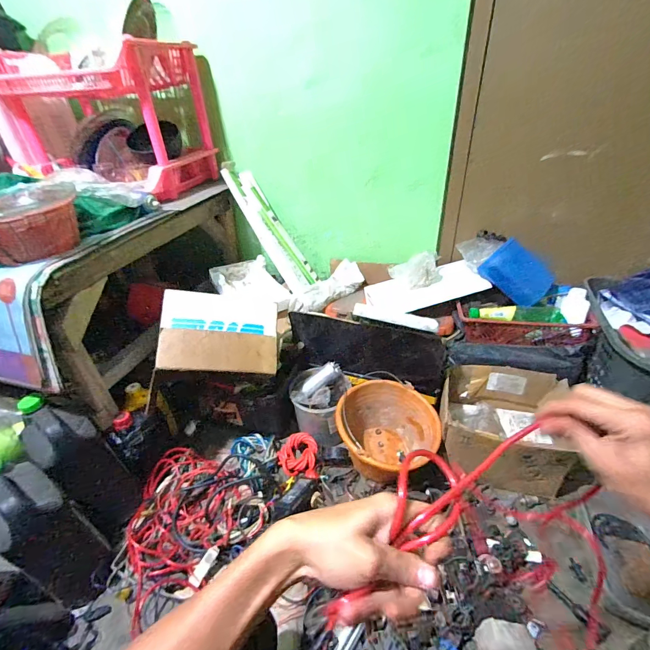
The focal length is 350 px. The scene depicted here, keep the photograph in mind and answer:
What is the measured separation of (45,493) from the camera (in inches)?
25.63

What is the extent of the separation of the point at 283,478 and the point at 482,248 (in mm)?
843

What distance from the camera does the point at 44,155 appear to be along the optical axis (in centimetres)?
100.7

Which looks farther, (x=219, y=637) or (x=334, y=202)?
(x=334, y=202)

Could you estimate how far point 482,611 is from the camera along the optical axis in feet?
2.118

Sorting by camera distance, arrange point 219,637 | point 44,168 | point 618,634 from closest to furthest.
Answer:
point 219,637 → point 618,634 → point 44,168

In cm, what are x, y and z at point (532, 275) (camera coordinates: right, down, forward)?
(57.4, -13.8, 96.4)

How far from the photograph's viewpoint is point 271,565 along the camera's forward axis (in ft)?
0.863

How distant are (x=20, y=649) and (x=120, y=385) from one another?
0.508 m

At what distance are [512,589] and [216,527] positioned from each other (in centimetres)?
62.1

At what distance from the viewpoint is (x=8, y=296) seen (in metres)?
0.638

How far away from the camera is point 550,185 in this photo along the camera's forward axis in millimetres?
978

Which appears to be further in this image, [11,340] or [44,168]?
[44,168]

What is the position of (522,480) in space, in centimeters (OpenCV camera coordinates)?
(47.1, 37.1, 82.8)

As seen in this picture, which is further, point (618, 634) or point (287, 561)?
point (618, 634)

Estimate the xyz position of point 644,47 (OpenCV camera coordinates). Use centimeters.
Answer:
(73.8, -64.1, 80.2)

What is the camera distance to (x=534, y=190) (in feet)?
3.276

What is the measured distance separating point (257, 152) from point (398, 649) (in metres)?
1.279

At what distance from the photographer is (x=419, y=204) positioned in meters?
1.069

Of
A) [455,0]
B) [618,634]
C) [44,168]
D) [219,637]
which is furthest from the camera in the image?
[44,168]

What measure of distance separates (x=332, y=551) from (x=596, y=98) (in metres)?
1.196

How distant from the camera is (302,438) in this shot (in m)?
0.944

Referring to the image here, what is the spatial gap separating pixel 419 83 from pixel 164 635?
3.751ft
